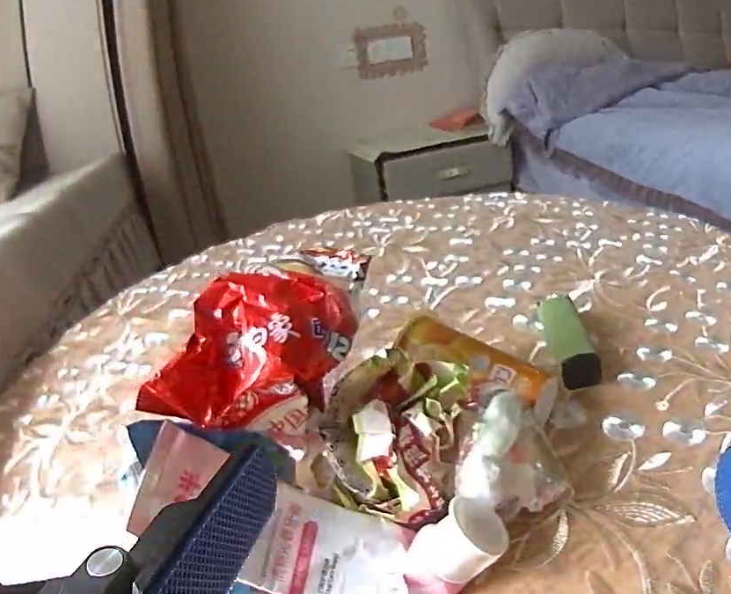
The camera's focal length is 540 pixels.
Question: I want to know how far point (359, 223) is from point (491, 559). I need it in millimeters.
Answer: 538 mm or so.

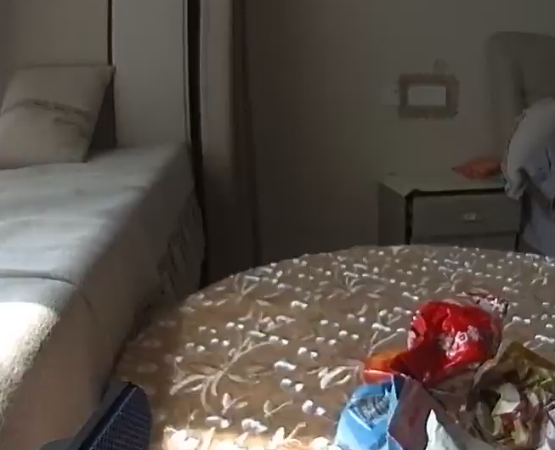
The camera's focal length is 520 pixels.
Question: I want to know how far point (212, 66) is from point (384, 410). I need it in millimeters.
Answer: 1376 mm or so.

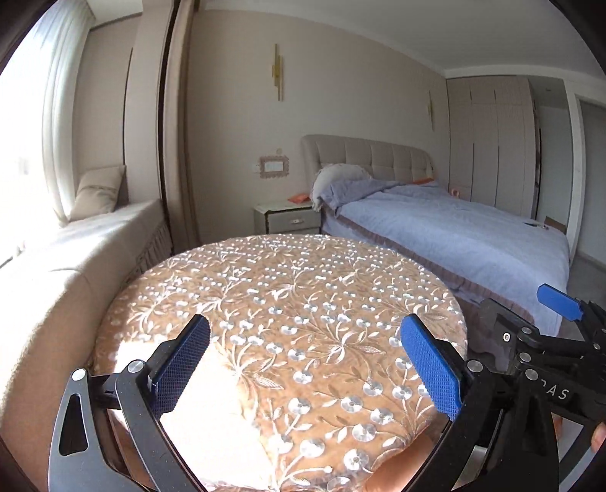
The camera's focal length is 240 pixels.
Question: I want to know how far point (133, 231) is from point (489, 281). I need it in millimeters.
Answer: 1389 mm or so.

